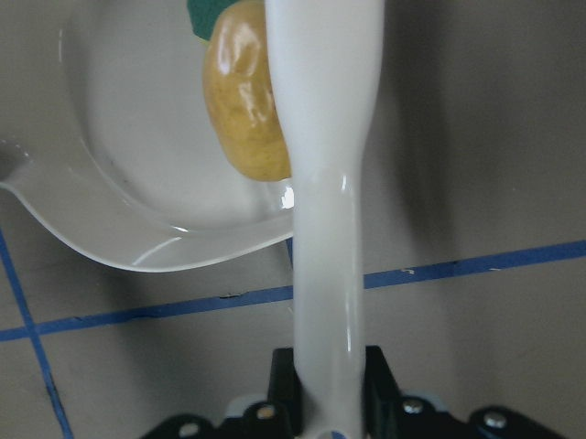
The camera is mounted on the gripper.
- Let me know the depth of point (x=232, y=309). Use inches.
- 12.0 in.
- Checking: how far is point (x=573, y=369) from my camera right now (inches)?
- 10.2 in.
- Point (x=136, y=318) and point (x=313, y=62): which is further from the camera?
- Point (x=136, y=318).
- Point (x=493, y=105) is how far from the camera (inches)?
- 9.4 in.
